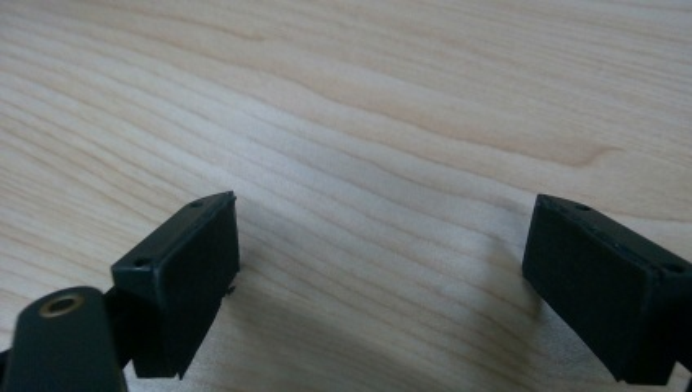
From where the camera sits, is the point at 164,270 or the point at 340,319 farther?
the point at 340,319

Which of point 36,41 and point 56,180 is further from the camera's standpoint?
point 36,41

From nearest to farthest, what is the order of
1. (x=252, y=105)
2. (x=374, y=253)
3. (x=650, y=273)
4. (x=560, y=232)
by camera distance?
(x=650, y=273) → (x=560, y=232) → (x=374, y=253) → (x=252, y=105)

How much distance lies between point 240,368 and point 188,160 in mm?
67

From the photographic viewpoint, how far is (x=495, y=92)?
0.131 m

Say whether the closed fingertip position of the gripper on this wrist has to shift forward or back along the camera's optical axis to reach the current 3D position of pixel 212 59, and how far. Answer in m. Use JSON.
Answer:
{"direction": "forward", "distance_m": 0.026}

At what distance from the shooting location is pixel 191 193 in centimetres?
11.3

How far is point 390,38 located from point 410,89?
2.7cm

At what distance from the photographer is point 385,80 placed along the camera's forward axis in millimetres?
133

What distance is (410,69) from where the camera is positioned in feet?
0.446

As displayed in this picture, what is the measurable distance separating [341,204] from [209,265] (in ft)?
0.155

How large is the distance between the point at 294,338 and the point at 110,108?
0.106 meters

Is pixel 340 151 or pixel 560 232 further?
pixel 340 151

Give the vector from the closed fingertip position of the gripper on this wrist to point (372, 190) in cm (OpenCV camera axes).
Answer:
(0.0, -0.8, 0.1)

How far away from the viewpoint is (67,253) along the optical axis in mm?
104

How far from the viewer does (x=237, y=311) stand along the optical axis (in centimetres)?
9.7

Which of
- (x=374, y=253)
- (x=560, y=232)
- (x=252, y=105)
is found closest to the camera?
(x=560, y=232)

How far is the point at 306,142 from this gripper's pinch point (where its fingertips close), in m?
0.034

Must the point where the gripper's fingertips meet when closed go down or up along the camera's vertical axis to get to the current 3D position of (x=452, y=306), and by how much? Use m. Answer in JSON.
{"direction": "down", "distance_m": 0.024}

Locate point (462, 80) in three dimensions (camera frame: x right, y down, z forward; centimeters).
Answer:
(4.4, -4.3, 13.3)

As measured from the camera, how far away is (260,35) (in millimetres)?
144

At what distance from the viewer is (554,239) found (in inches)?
3.13

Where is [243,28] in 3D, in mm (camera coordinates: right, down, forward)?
(-42, -69, 146)

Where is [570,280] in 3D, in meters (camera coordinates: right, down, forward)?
(0.048, 0.018, 0.075)

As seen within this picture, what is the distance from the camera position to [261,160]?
11.8 centimetres

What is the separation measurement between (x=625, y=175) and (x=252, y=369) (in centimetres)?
12.9

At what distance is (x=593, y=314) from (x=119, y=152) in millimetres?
140
